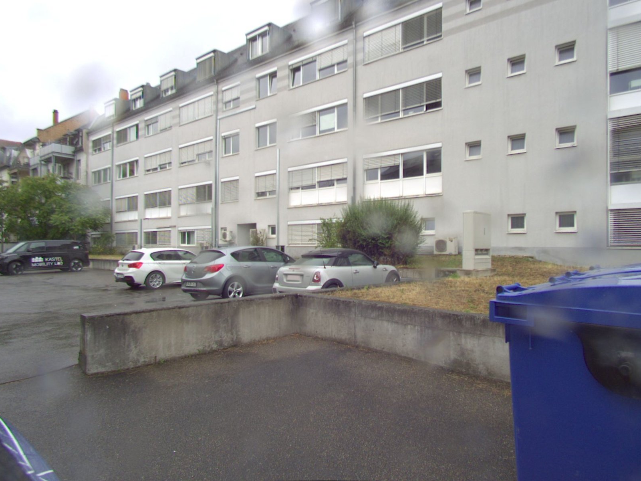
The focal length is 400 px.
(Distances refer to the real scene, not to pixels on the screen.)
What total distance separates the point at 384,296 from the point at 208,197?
2522cm

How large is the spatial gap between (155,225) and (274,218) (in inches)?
545

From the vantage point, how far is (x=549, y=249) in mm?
14748

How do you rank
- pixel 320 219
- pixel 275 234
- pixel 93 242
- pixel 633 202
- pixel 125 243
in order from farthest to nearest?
pixel 93 242, pixel 125 243, pixel 275 234, pixel 320 219, pixel 633 202

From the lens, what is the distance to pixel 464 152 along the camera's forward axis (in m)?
16.9

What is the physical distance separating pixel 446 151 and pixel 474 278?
8.99 metres

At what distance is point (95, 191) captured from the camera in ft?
132

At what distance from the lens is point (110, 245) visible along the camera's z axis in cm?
3751

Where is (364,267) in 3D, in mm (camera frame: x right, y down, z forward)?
(1076, 641, 9704)

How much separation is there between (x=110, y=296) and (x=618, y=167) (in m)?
17.3

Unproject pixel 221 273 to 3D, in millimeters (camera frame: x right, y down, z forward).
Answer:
(-2492, 816, 10172)

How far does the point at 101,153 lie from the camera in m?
39.4

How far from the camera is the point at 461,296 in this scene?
6.36m

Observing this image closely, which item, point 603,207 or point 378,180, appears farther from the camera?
point 378,180

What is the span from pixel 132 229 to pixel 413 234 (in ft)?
95.2

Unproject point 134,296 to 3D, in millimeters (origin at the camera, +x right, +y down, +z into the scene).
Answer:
(-6274, 1841, 13675)

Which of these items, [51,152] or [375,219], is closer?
[375,219]

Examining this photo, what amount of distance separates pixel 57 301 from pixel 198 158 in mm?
19680

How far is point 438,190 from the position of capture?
17723 millimetres

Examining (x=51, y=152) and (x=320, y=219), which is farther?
(x=51, y=152)

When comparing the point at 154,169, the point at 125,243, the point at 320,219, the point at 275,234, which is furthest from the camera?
the point at 125,243

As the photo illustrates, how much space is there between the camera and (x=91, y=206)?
117ft

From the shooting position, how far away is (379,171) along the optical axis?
64.4 feet
